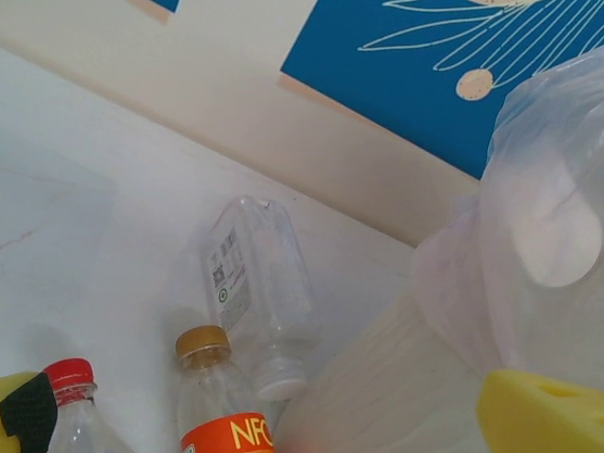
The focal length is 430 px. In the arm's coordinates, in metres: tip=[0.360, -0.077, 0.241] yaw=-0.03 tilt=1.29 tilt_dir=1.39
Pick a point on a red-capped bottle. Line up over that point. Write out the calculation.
Red-capped bottle: pixel (85, 436)
Where the gripper would land: below the picture
Error right in the picture ≈ -0.017 m
Error up in the picture ≈ 0.047 m
Picture right, in the arm's axes = (cos(yaw), sin(yaw)) = (cos(-0.03), sin(-0.03)) = (1.000, -0.030)
Picture up, in the arm's axes = (-sin(yaw), cos(yaw)) = (0.030, 1.000)
Move = error right × picture right + error up × picture up = -0.017 × (1.000, -0.030) + 0.047 × (0.030, 1.000) = (-0.016, 0.048) m
Goal = tip + move = (0.360, -0.077) + (-0.016, 0.048) = (0.344, -0.029) m
Distance to move = √((-0.016)² + 0.048²) = 0.051 m
Lined up to begin with (within 0.02 m)? 0.051 ≥ 0.02, so no
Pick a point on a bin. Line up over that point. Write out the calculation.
Bin: pixel (376, 410)
Where the gripper would land: below the picture
Error right in the picture ≈ 0.110 m
Error up in the picture ≈ 0.051 m
Picture right, in the arm's axes = (cos(yaw), sin(yaw)) = (cos(-0.03), sin(-0.03)) = (1.000, -0.030)
Picture up, in the arm's axes = (-sin(yaw), cos(yaw)) = (0.030, 1.000)
Move = error right × picture right + error up × picture up = 0.110 × (1.000, -0.030) + 0.051 × (0.030, 1.000) = (0.112, 0.048) m
Goal = tip + move = (0.360, -0.077) + (0.112, 0.048) = (0.472, -0.029) m
Distance to move = √(0.112² + 0.048²) = 0.122 m
Lined up to begin with (within 0.02 m)? 0.122 ≥ 0.02, so no
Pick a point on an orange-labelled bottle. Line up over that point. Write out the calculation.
Orange-labelled bottle: pixel (230, 447)
Where the gripper would land: below the picture
Error right in the picture ≈ 0.063 m
Error up in the picture ≈ 0.052 m
Picture right, in the arm's axes = (cos(yaw), sin(yaw)) = (cos(-0.03), sin(-0.03)) = (1.000, -0.030)
Picture up, in the arm's axes = (-sin(yaw), cos(yaw)) = (0.030, 1.000)
Move = error right × picture right + error up × picture up = 0.063 × (1.000, -0.030) + 0.052 × (0.030, 1.000) = (0.065, 0.050) m
Goal = tip + move = (0.360, -0.077) + (0.065, 0.050) = (0.425, -0.027) m
Distance to move = √(0.065² + 0.050²) = 0.082 m
Lined up to begin with (within 0.02 m)? 0.082 ≥ 0.02, so no
